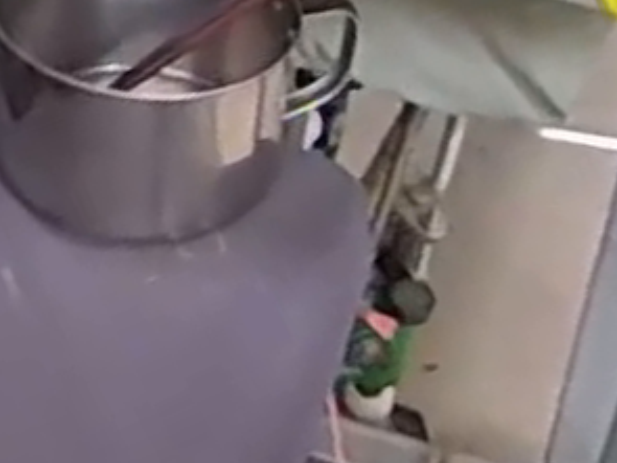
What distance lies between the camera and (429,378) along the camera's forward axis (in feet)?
4.188

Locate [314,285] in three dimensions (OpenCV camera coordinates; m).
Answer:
(0.003, 0.025, 0.674)

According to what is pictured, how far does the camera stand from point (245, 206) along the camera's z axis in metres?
0.684

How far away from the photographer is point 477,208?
150.5 cm

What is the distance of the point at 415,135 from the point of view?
39.84 inches

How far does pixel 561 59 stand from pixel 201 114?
7.33 inches

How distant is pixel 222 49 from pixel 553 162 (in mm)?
797

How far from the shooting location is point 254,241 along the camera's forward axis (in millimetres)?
669

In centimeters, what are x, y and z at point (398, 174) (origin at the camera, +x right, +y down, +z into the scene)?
(6.2, -3.9, 102.6)

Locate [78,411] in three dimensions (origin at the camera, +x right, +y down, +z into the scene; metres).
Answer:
(-0.092, 0.072, 0.592)

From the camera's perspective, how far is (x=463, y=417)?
4.195ft

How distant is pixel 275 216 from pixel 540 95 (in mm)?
165

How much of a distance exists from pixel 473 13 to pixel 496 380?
779 millimetres

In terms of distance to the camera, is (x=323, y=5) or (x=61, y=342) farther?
(x=323, y=5)

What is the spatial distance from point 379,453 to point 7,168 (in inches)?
16.53

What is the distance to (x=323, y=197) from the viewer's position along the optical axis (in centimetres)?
70.8

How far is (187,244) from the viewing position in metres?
0.670

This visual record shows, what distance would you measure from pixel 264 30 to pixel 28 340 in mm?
187

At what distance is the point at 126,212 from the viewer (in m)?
0.668
